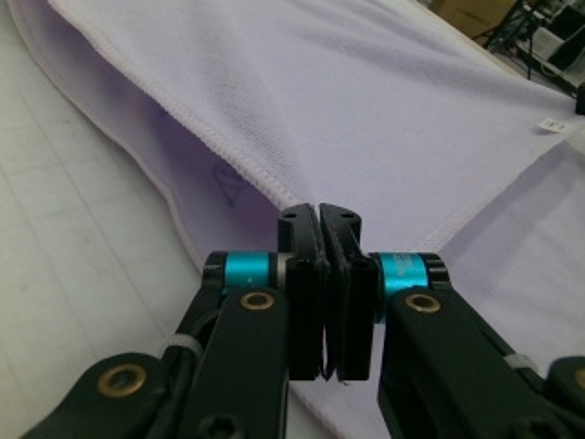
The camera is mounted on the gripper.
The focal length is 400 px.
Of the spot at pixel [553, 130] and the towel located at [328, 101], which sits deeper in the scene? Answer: The spot at pixel [553, 130].
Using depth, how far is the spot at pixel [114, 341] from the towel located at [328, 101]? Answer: 0.171 metres.
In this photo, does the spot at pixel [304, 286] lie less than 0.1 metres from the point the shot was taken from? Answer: Yes.
